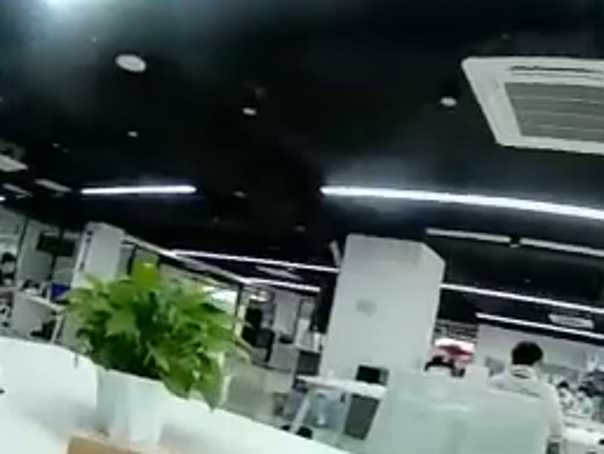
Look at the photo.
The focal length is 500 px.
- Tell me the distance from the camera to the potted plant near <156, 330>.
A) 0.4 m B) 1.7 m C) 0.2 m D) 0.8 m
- D
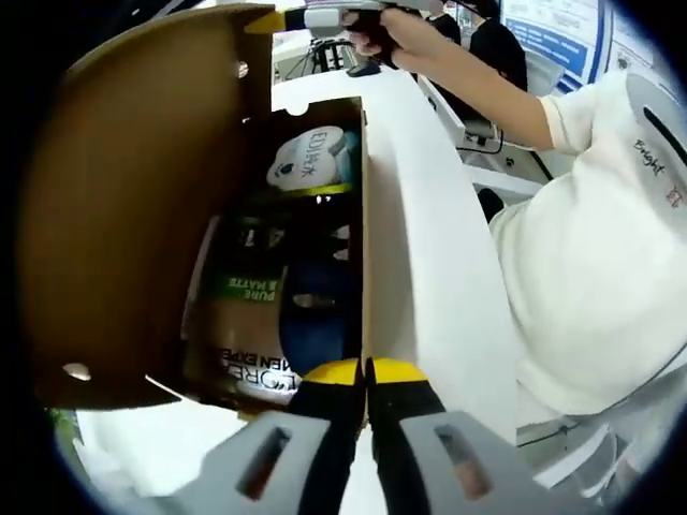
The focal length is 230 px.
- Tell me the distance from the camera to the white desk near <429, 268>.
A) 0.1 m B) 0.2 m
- B
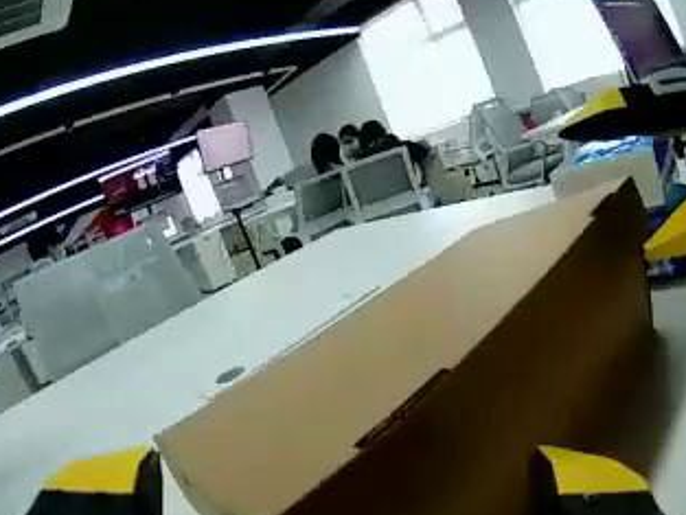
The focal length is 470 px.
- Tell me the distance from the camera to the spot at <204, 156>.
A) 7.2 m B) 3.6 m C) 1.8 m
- B
